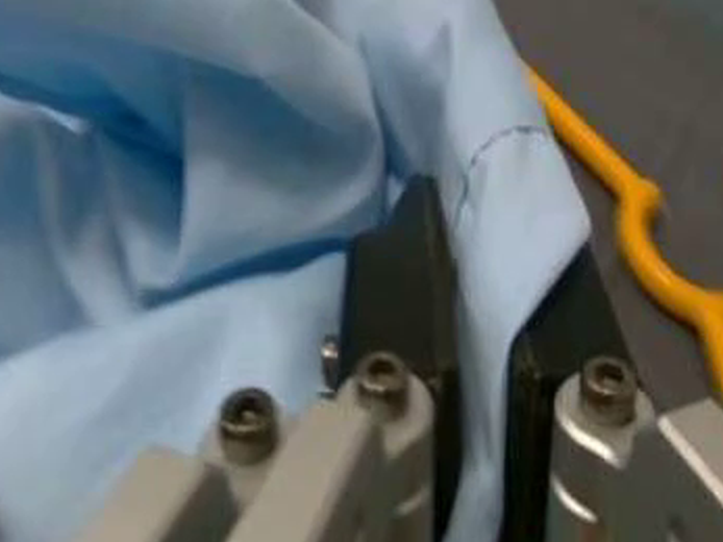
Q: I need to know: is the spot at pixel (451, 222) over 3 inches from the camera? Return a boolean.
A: true
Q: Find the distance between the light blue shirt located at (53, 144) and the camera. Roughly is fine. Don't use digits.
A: six inches
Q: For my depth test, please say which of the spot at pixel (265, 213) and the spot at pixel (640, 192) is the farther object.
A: the spot at pixel (640, 192)
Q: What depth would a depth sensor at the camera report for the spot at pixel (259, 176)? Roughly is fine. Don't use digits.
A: six inches
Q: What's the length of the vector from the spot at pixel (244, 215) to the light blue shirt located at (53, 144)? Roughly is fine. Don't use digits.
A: two inches
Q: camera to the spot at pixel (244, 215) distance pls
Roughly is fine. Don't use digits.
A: six inches
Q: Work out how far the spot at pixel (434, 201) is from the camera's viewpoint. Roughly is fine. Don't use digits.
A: five inches
